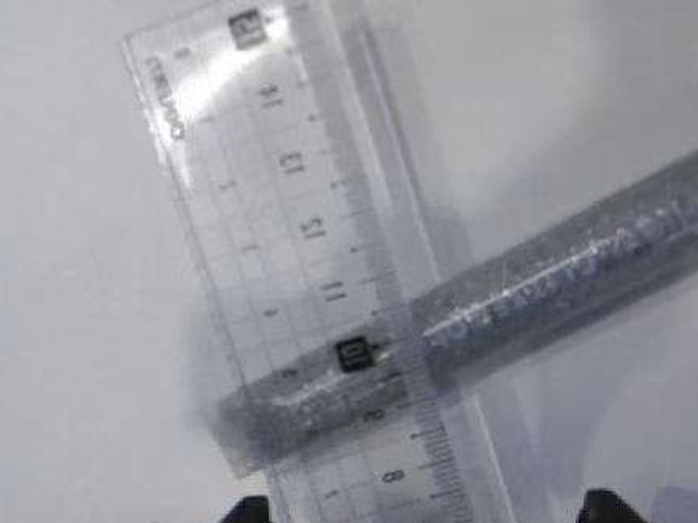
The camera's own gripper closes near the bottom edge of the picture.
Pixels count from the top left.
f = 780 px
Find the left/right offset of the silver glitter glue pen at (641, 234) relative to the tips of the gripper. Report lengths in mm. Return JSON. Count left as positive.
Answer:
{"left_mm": -32}
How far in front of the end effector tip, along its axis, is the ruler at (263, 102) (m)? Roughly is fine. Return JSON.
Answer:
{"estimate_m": 0.03}
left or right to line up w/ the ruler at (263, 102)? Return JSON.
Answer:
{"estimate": "left"}
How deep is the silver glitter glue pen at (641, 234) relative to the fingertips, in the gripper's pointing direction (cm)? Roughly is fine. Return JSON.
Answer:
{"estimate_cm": 1}
